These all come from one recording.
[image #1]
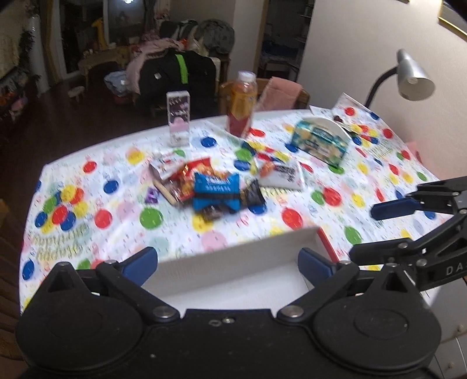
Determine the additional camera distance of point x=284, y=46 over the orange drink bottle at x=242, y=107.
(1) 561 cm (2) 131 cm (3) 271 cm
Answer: 3
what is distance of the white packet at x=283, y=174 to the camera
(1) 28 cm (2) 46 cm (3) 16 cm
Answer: 2
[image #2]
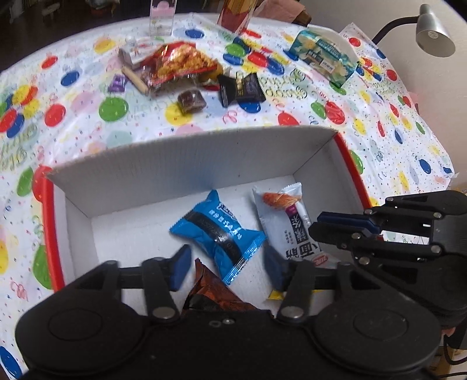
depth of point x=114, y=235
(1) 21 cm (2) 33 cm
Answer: 1
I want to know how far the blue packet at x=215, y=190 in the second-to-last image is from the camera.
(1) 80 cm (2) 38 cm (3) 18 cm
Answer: 2
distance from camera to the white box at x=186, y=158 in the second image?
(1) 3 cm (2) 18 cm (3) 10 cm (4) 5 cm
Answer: 2
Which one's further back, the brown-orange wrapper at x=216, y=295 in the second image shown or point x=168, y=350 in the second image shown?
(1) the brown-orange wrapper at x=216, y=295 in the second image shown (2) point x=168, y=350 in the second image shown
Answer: 1
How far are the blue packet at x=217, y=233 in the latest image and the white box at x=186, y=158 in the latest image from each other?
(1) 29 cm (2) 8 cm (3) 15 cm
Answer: 2
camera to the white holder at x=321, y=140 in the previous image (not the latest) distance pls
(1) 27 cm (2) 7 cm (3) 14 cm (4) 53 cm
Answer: 4
